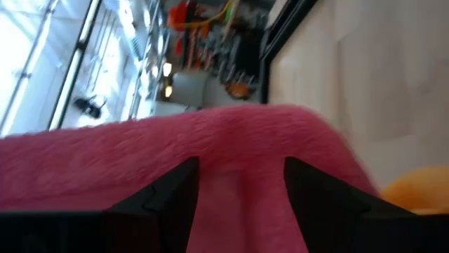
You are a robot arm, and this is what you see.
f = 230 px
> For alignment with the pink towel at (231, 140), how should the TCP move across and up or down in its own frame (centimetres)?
left: 0.7 cm, then up: 1.5 cm
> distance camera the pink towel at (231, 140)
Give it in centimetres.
~10.3 cm
